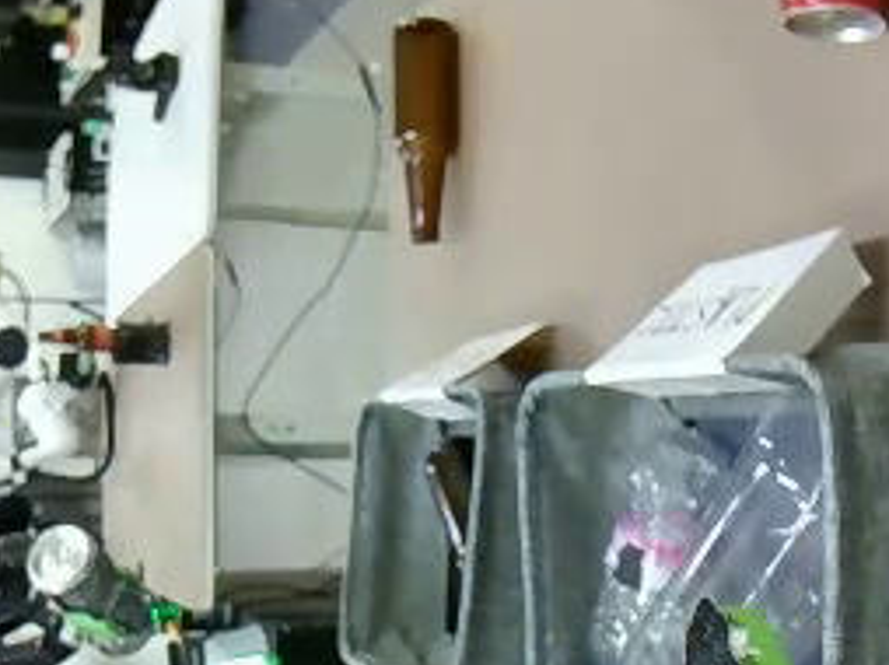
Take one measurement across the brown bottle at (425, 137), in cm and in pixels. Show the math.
True size ≈ 19.4 cm
Edge pixels: (425, 19), (425, 243)
Size in pixels = 243 − 19 = 224 px
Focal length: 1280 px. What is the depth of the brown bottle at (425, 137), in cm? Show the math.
Depth = focal length × true size / size in pixels = 1280 × 19.4 / 224 = 110.9 cm
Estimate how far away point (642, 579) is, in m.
0.680
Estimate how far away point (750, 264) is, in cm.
61.1
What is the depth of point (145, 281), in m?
2.419
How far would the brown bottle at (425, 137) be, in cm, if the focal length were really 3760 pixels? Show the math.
Depth = focal length × true size / size in pixels = 3760 × 19.4 / 224 = 325.6 cm
